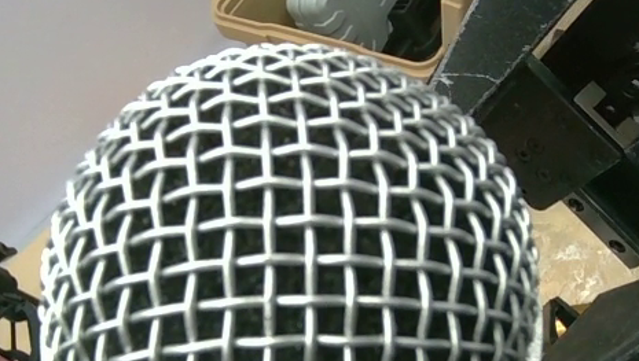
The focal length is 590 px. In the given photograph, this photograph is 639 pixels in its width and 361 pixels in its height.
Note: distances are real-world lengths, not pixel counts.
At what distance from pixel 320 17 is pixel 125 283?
52.9 centimetres

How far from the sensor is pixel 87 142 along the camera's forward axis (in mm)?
726

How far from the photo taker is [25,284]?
0.67m

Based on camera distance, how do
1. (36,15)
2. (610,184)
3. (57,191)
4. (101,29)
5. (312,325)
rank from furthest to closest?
1. (57,191)
2. (101,29)
3. (36,15)
4. (610,184)
5. (312,325)

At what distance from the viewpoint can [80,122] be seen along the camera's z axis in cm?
70.8

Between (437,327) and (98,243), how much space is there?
0.119 ft

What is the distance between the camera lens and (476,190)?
65mm

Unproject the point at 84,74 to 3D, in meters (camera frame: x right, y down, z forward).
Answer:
(-0.262, -0.117, 0.680)

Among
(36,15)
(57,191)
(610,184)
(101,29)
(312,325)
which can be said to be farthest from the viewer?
(57,191)

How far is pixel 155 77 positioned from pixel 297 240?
2.365ft

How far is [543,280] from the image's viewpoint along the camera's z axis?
0.49 m

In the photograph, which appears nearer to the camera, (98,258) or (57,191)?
(98,258)

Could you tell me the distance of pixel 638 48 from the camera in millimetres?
138

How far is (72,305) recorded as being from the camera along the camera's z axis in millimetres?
62

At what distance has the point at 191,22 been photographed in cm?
72.9

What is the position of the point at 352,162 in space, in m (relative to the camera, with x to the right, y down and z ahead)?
(0.003, -0.002, 0.060)

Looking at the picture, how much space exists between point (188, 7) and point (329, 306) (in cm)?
71.1

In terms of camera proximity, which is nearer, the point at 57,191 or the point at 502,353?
the point at 502,353

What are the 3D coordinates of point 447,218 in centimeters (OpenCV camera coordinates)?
(1.3, 0.4, 6.2)

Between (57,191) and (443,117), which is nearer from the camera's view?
(443,117)

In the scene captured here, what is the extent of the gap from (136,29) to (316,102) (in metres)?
0.68

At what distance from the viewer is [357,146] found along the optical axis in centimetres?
6.1
